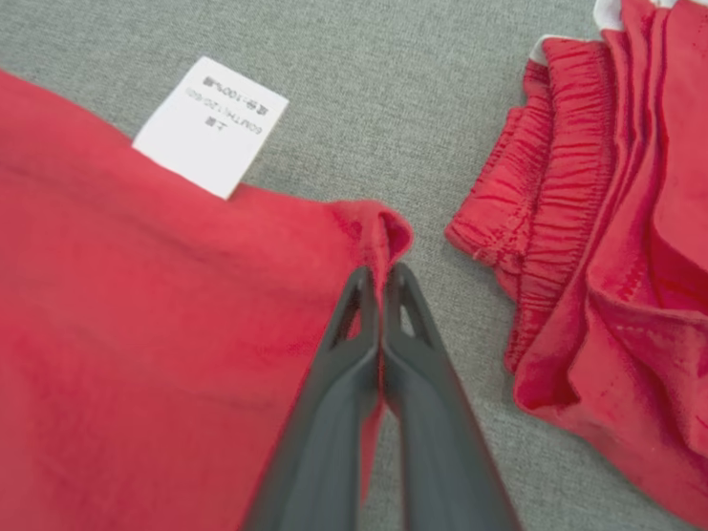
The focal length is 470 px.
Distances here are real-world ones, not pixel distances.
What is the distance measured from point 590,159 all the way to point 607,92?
0.03 metres

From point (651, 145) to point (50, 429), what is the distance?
0.616ft

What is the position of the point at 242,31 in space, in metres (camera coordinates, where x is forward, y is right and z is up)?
(0.186, -0.045, 0.096)

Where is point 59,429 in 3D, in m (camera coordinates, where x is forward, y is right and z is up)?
(0.142, -0.087, -0.049)

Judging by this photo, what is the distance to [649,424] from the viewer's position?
0.12 meters

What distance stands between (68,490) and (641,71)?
0.20 metres

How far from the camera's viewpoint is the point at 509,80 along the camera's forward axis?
7.18 inches

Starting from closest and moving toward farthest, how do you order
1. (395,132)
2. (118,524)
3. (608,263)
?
(608,263) → (118,524) → (395,132)

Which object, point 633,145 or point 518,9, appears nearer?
point 633,145

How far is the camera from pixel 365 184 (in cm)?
16.7

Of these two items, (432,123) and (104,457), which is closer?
(104,457)

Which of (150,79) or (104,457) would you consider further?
(150,79)

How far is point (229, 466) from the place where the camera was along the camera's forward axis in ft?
0.45

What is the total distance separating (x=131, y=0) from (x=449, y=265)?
0.561 feet

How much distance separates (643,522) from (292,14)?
0.22 m

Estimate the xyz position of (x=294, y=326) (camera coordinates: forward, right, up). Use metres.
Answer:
(0.132, -0.016, -0.017)

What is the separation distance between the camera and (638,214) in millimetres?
117

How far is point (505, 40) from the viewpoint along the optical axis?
0.19m

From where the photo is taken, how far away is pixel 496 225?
0.13 m

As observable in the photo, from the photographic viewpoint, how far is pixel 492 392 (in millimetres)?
150

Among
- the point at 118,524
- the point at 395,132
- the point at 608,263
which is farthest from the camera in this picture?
the point at 395,132

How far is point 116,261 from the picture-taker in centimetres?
14.3
